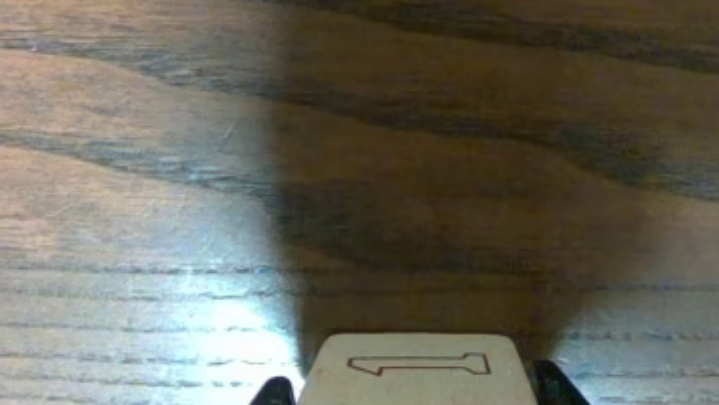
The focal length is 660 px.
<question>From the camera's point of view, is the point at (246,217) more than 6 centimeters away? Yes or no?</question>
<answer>yes</answer>
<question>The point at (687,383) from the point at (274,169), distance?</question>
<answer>approximately 7.1 centimeters</answer>
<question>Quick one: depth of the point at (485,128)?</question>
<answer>approximately 9.1 centimeters</answer>
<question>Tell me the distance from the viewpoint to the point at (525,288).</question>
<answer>approximately 9.7 centimeters</answer>
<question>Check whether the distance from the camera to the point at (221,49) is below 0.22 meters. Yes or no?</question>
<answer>yes</answer>
